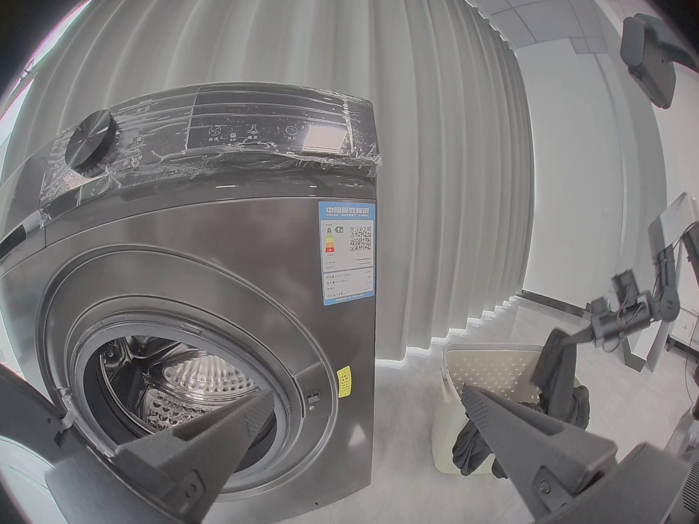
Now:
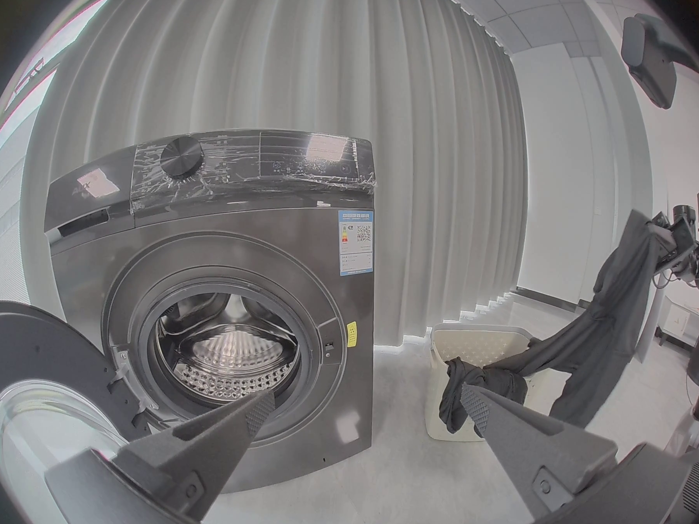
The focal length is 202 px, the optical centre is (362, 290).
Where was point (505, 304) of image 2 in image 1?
[510, 308]
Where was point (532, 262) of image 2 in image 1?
[538, 265]
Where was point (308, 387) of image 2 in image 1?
[289, 443]
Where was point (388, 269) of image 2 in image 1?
[390, 276]
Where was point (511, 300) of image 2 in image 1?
[516, 304]
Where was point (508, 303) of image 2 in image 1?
[514, 307]
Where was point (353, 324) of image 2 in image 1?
[346, 370]
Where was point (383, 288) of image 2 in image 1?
[384, 297]
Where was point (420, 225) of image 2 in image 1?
[426, 226]
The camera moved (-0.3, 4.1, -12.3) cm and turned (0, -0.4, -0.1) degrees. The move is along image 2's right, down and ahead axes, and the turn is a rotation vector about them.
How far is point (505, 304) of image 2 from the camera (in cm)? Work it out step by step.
Same point in image 1: (510, 308)
Lens distortion: too large to triangulate
Depth by eye ≈ 173.9 cm
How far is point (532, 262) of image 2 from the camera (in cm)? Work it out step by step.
Same point in image 1: (538, 265)
Lens distortion: too large to triangulate
Depth by eye ≈ 180.9 cm
